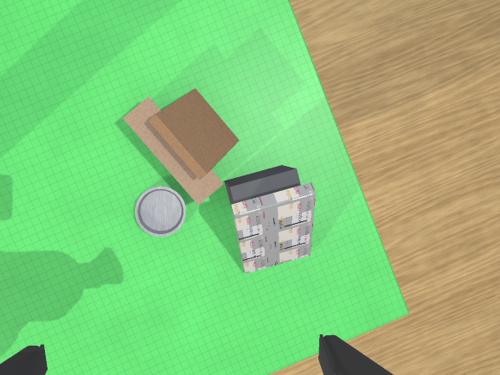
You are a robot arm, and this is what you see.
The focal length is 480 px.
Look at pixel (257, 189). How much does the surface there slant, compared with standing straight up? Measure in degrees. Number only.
90
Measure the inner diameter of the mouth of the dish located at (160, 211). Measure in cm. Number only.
5.1
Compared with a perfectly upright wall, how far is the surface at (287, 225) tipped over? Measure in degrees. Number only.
40
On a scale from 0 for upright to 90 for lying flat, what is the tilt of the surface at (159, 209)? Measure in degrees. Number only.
90
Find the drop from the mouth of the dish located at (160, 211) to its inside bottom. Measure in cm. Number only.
0.8
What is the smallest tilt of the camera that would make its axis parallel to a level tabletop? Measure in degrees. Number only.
81
